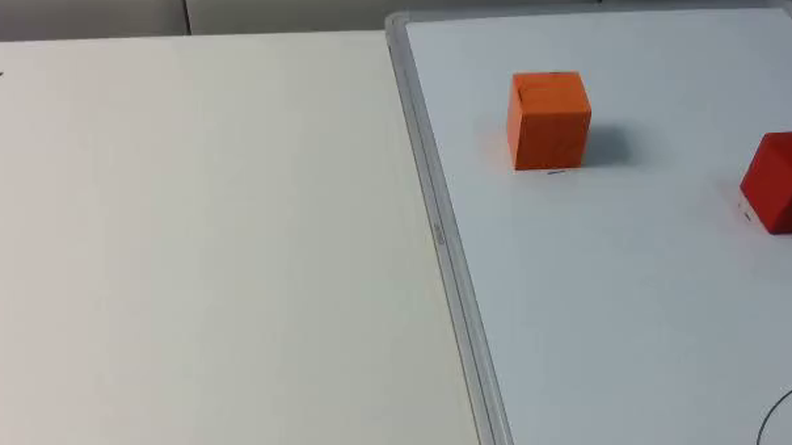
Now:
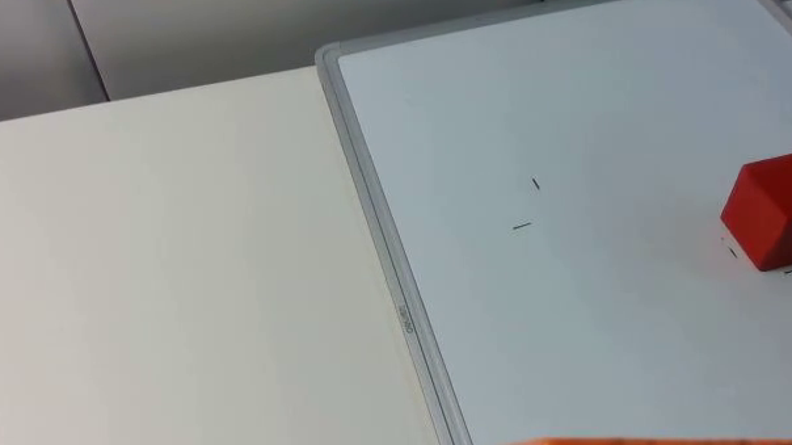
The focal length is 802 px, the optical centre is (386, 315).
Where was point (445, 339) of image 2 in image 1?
[472, 253]
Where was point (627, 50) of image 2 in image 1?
[671, 48]
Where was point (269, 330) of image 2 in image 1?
[313, 227]
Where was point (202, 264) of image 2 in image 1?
[260, 168]
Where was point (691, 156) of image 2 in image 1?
[719, 138]
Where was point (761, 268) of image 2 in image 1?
[771, 231]
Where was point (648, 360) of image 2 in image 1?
[657, 292]
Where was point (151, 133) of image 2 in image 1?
[229, 62]
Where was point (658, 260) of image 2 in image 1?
[677, 215]
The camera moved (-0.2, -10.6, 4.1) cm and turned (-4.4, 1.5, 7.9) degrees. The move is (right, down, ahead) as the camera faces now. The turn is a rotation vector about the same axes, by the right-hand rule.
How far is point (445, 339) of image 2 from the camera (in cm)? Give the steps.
In image 1: (472, 253)
Lens distortion: small
Without the rotation = (472, 253) rotated by (4.4, -1.5, -7.9) degrees = (438, 181)
Disparity in y = 181 - 339 = -158 px
Pixels from centre = 181 - 315 = -134 px
Depth = (focal length * move down - pixels from centre * move ahead) / disparity = (802 * (-10.6) - (-134) * 4.1) / (-158) = (-8501.2 - (-549.4)) / (-158) = -7951.8 / (-158) = 50.3 cm
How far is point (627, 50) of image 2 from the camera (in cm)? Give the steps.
In image 1: (671, 48)
Lens distortion: small
Without the rotation = (671, 48) rotated by (4.4, -1.5, -7.9) degrees = (612, -56)
Disparity in y = -56 - 50 = -106 px
Pixels from centre = -56 - 315 = -371 px
Depth = (focal length * move down - pixels from centre * move ahead) / disparity = (802 * (-10.6) - (-371) * 4.1) / (-106) = (-8501.2 - (-1521.1)) / (-106) = -6980.1 / (-106) = 65.9 cm
